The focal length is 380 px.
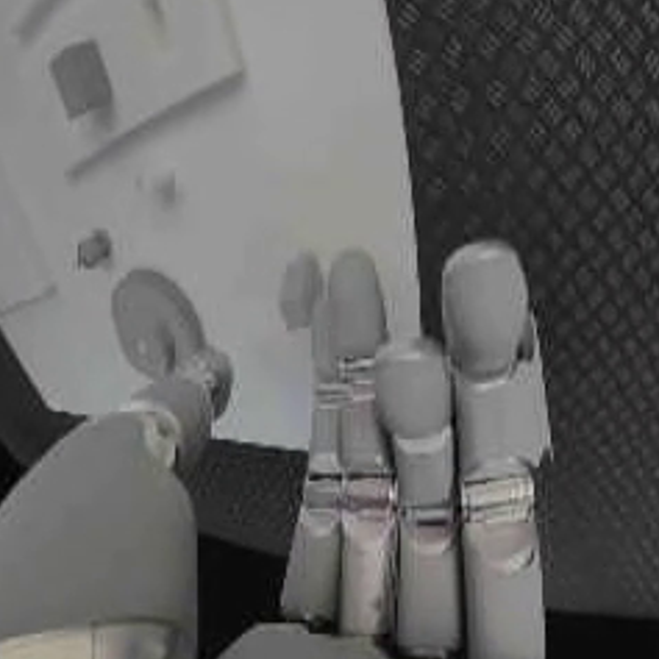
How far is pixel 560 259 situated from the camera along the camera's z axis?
0.133m

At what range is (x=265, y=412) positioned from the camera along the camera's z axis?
220mm

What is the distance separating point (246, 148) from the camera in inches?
5.68

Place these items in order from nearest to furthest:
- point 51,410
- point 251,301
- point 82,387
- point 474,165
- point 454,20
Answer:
point 454,20
point 474,165
point 251,301
point 82,387
point 51,410

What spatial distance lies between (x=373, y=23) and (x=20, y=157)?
20.0 cm

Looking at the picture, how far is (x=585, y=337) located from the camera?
0.467 feet

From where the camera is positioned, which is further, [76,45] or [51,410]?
[51,410]

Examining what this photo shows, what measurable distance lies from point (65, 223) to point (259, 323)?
132 millimetres

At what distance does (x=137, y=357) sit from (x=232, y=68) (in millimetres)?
141

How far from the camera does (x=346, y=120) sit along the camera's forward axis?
0.430ft

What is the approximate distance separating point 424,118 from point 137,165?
0.125 meters

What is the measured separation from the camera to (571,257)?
0.131m

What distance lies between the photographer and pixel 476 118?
122 millimetres

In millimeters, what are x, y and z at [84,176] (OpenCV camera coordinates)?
(-125, -70, 169)

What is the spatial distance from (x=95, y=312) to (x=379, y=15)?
220 millimetres

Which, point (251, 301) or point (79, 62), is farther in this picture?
point (251, 301)

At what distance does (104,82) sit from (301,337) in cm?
12.8

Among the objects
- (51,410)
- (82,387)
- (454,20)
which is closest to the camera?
(454,20)

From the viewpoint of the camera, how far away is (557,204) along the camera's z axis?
0.125m

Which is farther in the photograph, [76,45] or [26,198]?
[26,198]

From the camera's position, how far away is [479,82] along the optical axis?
0.380 ft

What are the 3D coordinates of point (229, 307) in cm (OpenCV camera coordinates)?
(-5.0, -1.0, 18.7)

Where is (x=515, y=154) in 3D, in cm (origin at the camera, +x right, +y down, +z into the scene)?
(6.5, -5.0, 12.3)
